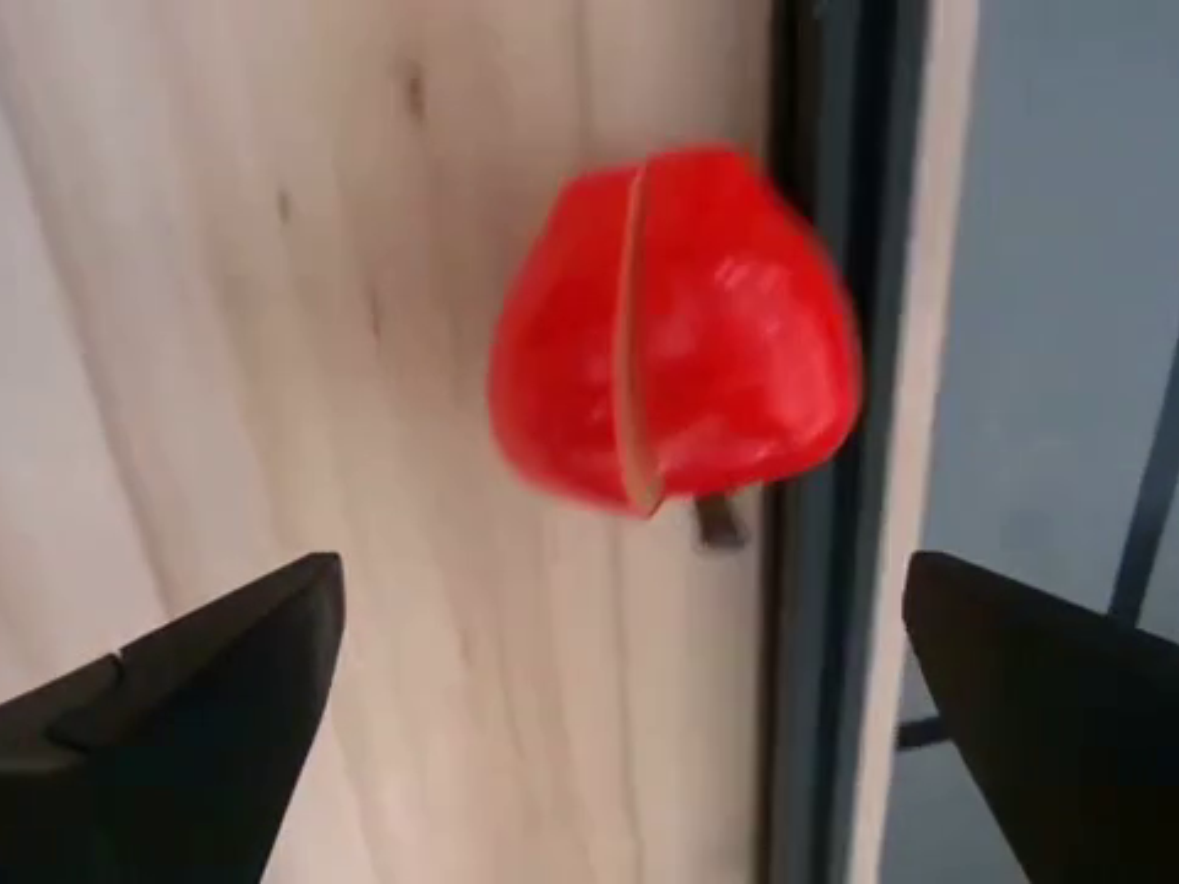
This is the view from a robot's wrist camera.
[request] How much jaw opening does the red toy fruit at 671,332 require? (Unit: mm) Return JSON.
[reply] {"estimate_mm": 56}
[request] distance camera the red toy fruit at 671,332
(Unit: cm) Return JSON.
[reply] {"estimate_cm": 11.4}
